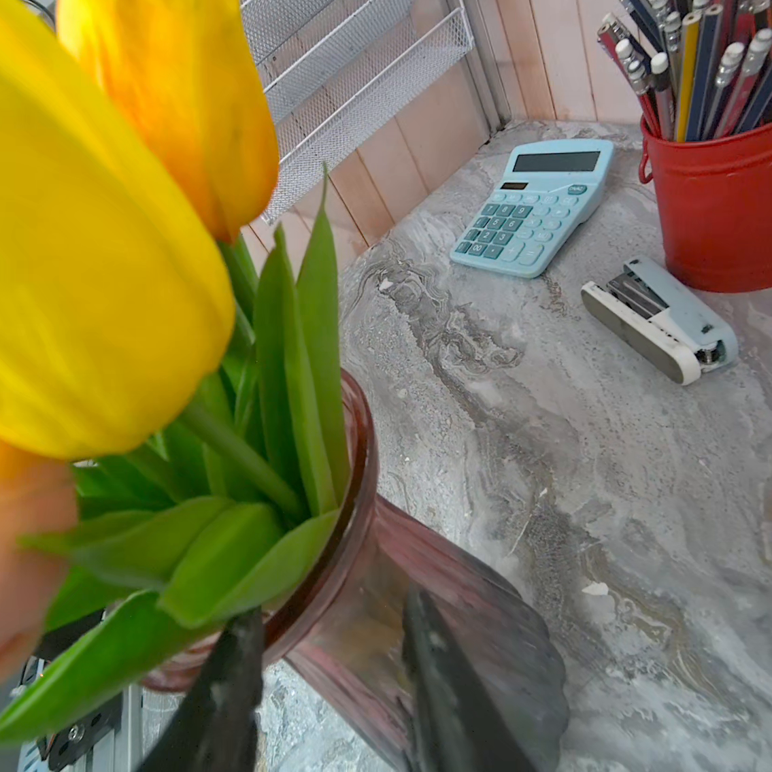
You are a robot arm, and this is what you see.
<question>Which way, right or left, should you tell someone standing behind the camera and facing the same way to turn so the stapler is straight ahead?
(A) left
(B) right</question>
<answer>B</answer>
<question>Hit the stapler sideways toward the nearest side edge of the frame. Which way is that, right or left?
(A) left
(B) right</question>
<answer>B</answer>
